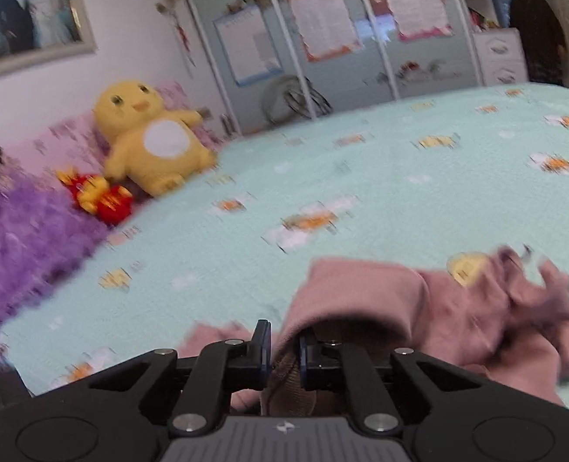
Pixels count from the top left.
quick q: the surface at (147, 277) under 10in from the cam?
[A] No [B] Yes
[A]

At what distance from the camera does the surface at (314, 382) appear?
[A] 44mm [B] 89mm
[B]

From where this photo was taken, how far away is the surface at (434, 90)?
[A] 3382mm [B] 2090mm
[B]

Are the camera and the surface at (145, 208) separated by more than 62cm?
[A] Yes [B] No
[A]

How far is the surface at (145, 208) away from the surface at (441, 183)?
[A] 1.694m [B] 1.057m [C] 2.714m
[B]

